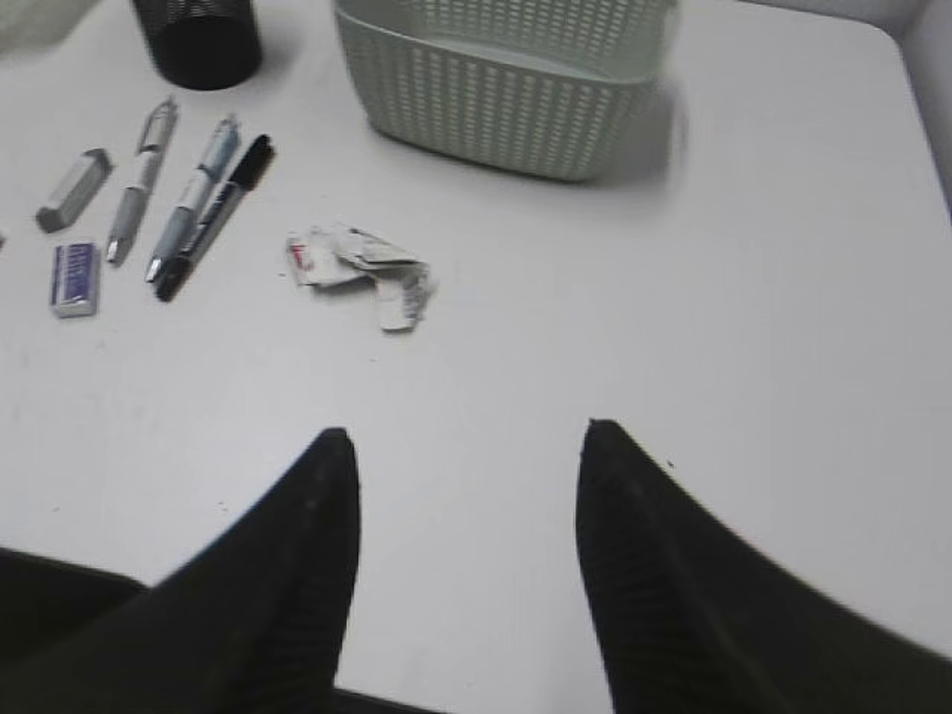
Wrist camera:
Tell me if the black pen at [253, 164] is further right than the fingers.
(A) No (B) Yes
A
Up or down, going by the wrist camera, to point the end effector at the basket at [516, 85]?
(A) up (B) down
A
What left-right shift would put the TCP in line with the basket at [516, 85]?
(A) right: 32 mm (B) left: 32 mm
A
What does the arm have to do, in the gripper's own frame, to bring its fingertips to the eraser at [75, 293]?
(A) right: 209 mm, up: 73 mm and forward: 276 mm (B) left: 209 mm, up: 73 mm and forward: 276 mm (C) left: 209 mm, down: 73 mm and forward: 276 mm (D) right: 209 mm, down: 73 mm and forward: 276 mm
C
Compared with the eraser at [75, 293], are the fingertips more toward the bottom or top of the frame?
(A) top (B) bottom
B
